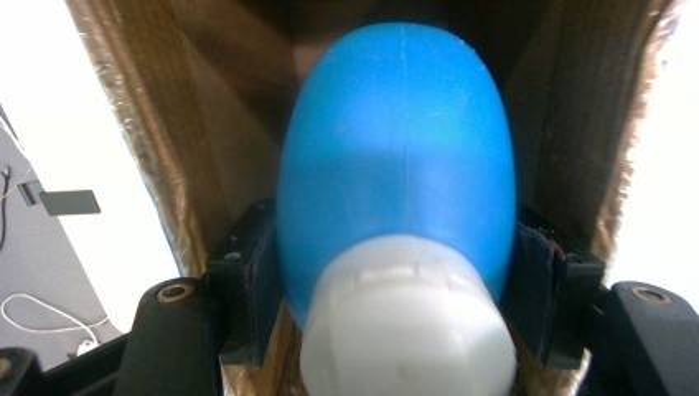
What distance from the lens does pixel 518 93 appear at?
0.370 feet

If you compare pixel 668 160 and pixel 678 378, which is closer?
pixel 678 378

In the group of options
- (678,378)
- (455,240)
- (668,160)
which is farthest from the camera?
(668,160)

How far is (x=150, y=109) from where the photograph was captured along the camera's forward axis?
7.2cm

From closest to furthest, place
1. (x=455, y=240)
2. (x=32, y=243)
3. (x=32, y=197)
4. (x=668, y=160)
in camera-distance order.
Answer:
(x=455, y=240)
(x=668, y=160)
(x=32, y=197)
(x=32, y=243)

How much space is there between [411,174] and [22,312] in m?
1.64

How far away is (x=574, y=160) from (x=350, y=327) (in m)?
0.07

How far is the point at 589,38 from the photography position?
0.07 metres

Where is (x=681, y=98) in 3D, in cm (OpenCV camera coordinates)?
(20.3, -6.1, 21.8)

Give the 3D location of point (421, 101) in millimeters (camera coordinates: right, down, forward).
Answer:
(14, -20, 72)

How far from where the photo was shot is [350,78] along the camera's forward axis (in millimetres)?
75

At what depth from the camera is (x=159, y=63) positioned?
0.252 ft

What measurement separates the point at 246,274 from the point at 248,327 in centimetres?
1.2

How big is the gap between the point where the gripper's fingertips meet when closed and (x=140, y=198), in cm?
24.2

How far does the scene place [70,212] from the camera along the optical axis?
0.29 m

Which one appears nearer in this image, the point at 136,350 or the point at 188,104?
the point at 136,350

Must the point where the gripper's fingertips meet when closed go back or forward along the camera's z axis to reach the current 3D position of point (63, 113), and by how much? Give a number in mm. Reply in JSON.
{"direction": "forward", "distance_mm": 141}

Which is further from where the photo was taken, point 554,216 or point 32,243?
point 32,243

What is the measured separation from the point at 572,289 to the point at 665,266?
287 mm

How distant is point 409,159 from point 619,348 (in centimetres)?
4.9

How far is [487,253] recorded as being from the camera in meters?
0.07

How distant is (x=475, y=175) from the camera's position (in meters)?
0.07

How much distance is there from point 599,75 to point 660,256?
0.28 metres

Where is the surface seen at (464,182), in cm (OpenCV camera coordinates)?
(2.3, -0.3, 7.2)

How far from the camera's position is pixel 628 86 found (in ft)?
0.21

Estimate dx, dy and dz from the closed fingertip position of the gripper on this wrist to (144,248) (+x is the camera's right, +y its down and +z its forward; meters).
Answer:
(-0.185, 0.035, 0.190)

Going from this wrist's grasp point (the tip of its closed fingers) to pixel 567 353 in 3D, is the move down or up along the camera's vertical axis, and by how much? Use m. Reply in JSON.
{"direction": "down", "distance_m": 0.025}
